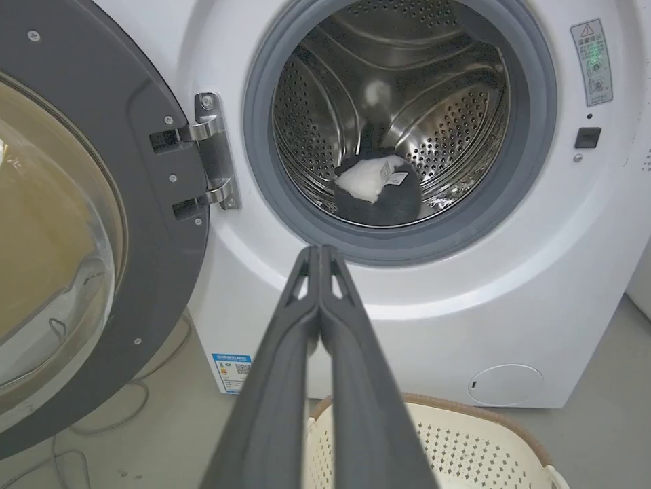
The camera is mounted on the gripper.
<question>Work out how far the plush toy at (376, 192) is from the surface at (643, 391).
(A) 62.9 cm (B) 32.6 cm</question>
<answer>A</answer>
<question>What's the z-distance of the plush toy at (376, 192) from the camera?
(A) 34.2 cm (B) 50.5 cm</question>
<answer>B</answer>
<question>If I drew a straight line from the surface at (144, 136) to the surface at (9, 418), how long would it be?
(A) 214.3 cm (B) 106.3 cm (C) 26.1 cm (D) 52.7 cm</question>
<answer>C</answer>
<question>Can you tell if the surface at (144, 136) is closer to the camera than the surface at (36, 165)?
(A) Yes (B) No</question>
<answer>B</answer>
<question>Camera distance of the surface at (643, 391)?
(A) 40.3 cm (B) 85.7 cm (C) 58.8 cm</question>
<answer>C</answer>
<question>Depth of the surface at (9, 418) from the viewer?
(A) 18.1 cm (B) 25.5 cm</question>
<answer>B</answer>
